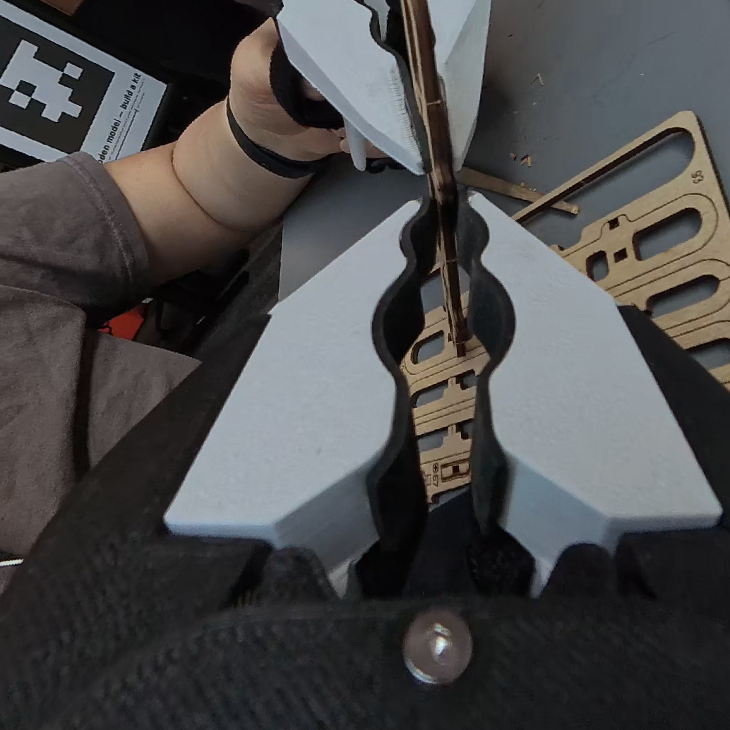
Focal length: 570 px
Operator: Distance to pixel (418, 222) exceeds distance to pixel (683, 618) by how much? Use a full sentence.
Robot: Along the optical axis, pixel (418, 222) is offset behind pixel (683, 618) by 0.063 m.
Operator: What's the distance to pixel (32, 711) from the camera position? Use a full sentence.
Robot: Seen from the camera, pixel (32, 711) lies at a depth of 0.062 m.
Operator: What is the distance between pixel (418, 222) and pixel (101, 66), measured point to point? Use a full sentence.
Robot: From pixel (418, 222) to pixel (101, 66) it is 0.921 m.
